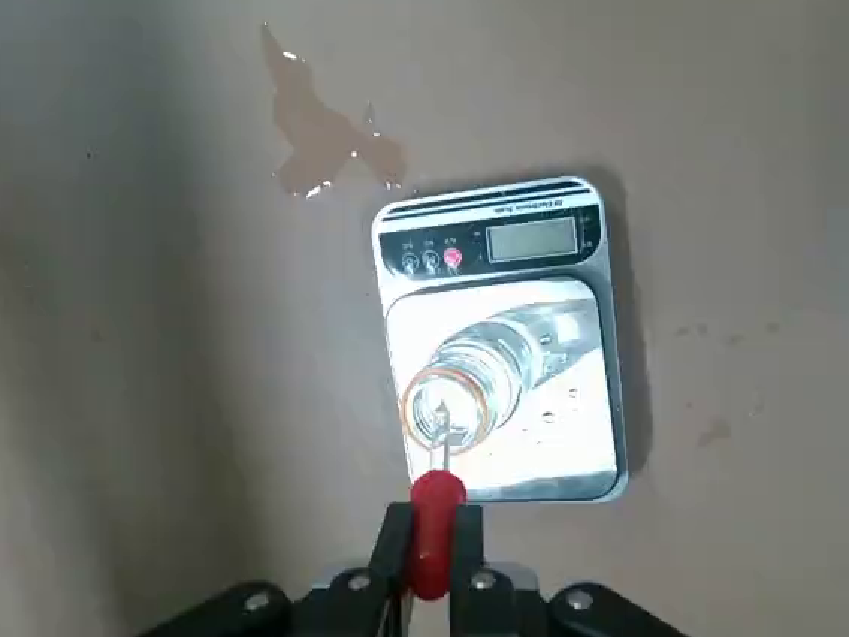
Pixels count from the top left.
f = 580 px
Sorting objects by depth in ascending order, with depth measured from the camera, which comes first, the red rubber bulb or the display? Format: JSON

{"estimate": "the red rubber bulb"}

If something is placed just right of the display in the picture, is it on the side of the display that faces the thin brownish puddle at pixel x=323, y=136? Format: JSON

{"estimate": "no"}

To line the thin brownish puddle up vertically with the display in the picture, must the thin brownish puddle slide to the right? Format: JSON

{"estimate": "yes"}

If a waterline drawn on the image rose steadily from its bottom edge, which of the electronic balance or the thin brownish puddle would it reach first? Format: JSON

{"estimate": "the electronic balance"}

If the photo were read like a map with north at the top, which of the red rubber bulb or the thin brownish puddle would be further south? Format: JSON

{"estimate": "the red rubber bulb"}

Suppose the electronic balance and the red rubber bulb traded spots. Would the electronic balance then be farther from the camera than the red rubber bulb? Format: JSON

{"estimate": "no"}

